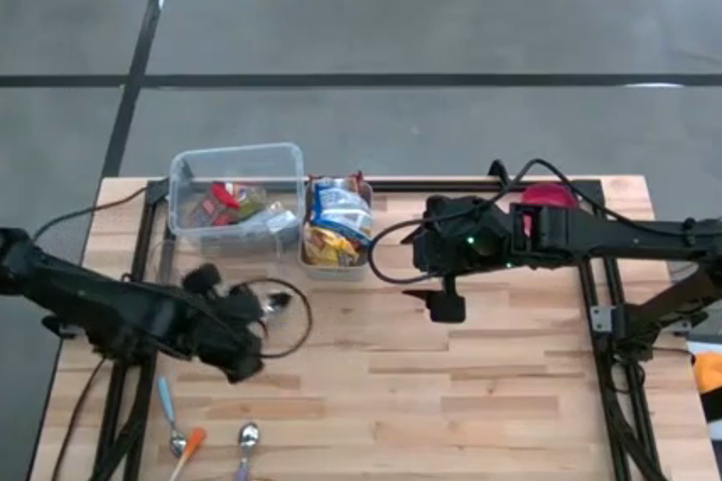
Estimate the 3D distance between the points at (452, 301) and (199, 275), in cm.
38.4
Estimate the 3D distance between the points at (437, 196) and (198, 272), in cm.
38.1
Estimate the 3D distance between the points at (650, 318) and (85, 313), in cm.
88.7
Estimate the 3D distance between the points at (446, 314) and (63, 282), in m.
0.496
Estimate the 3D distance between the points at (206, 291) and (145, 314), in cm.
18.1
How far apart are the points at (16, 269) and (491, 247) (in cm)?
58.2
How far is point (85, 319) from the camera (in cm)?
84.1
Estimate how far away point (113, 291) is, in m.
0.662
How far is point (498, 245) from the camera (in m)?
0.682
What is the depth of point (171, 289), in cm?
67.0
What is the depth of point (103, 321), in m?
0.874
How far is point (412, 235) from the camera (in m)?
0.840
